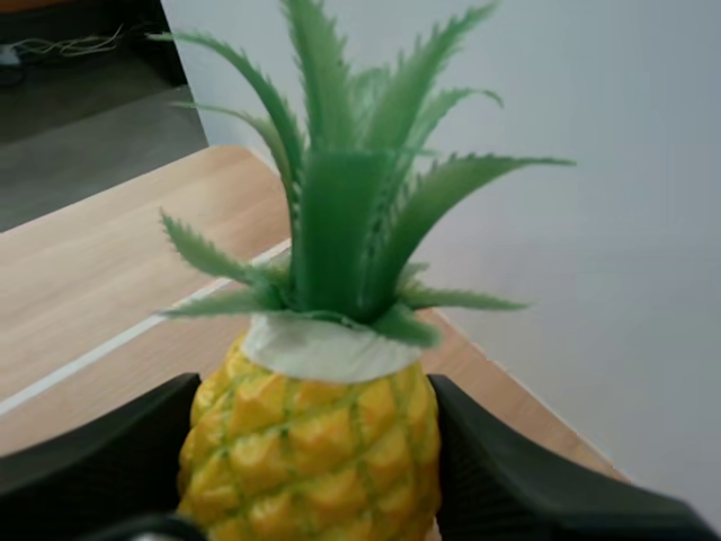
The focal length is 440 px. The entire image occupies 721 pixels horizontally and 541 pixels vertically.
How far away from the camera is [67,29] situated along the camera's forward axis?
2.152 metres

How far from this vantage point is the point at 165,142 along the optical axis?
1.890m

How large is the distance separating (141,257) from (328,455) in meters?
0.519

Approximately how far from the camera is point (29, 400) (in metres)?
0.405

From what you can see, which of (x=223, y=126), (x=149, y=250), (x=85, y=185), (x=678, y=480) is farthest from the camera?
(x=85, y=185)

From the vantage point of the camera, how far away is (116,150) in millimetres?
1846

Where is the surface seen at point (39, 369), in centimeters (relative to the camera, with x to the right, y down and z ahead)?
(-31.8, 9.3, 42.4)

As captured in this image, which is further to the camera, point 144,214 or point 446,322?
point 144,214

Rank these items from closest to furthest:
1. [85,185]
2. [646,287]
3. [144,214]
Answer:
[646,287] < [144,214] < [85,185]

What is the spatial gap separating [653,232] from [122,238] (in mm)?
558

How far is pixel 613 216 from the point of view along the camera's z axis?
0.846ft

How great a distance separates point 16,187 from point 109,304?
1.634 m

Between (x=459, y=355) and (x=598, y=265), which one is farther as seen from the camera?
(x=459, y=355)

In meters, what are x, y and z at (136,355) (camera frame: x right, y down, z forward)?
(-0.228, 0.081, 0.437)

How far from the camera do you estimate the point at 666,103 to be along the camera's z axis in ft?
0.673

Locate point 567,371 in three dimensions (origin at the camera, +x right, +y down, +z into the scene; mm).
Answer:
(172, 81, 366)

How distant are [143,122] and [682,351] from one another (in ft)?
7.338

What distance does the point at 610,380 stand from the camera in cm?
33.3

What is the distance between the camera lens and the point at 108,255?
0.526 metres

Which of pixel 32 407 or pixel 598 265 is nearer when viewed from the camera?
pixel 598 265

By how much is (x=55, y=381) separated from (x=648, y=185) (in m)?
0.509

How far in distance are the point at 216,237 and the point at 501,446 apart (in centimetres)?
53.2

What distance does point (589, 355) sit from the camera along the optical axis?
0.335 m
